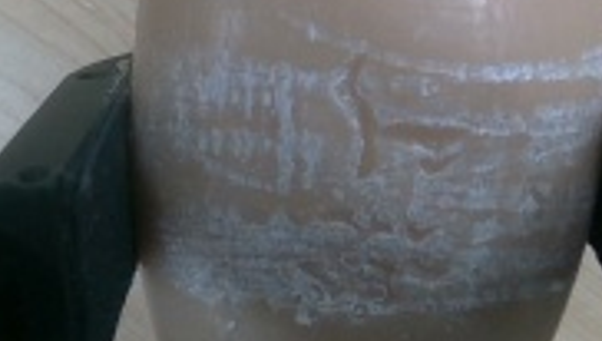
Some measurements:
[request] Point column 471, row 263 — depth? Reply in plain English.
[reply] Maybe 3.1 inches.
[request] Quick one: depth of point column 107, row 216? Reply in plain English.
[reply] Roughly 3.1 inches.
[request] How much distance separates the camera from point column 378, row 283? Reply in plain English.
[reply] It's roughly 3.1 inches from the lens.
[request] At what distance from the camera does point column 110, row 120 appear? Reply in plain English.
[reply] It's 3.2 inches away.
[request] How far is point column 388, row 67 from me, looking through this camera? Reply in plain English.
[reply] Close to 2.7 inches.
